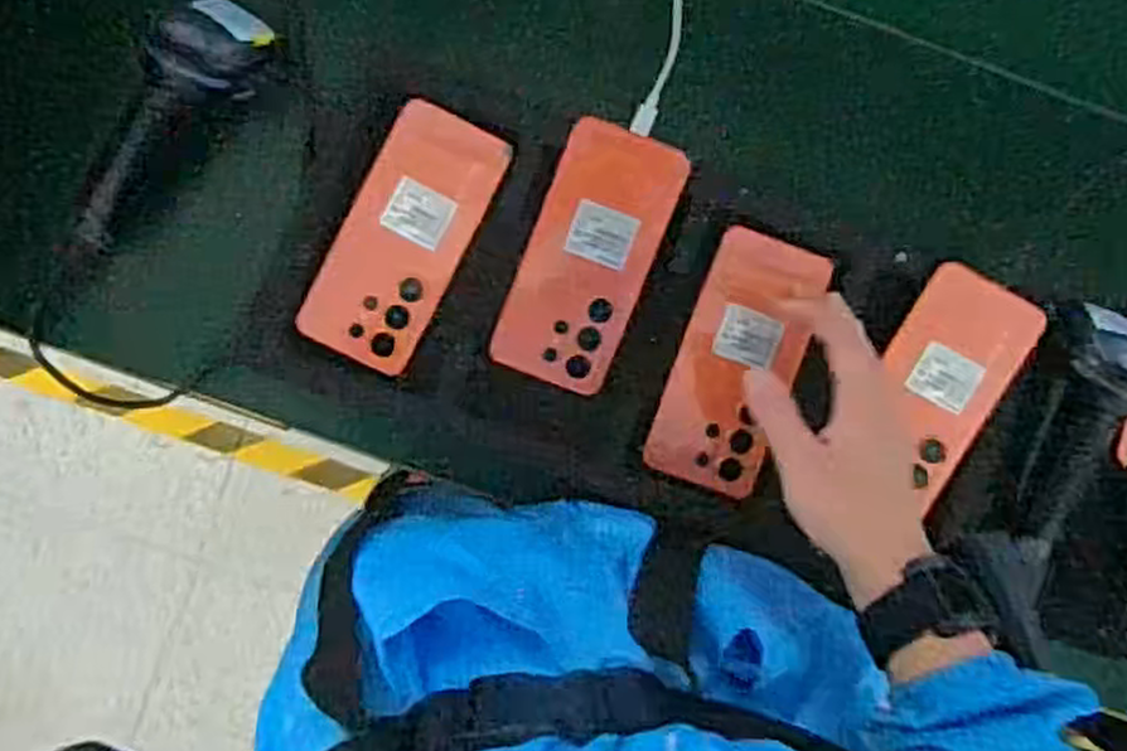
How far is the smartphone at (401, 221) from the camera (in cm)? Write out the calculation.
Opposite edges: (462, 119), (344, 357)
Actual span across the line of sight ≈ 17.6 cm
Apparent span = √((462 − 344)² + (357 − 119)²) = 266 px
Focal length ≈ 940 px
Depth = focal length × actual span / apparent span = 940 × 17.6 / 266 = 62.2 cm
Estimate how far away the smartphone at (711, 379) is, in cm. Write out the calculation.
Opposite edges: (783, 241), (691, 484)
Actual span across the line of sight ≈ 16.9 cm
Apparent span = √((783 − 691)² + (484 − 241)²) = 260 px
Depth = focal length × actual span / apparent span = 940 × 16.9 / 260 = 61.1 cm
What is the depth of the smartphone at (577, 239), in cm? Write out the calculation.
Opposite edges: (637, 133), (538, 380)
Actual span across the line of sight ≈ 17.2 cm
Apparent span = √((637 − 538)² + (380 − 133)²) = 266 px
Depth = focal length × actual span / apparent span = 940 × 17.2 / 266 = 60.8 cm
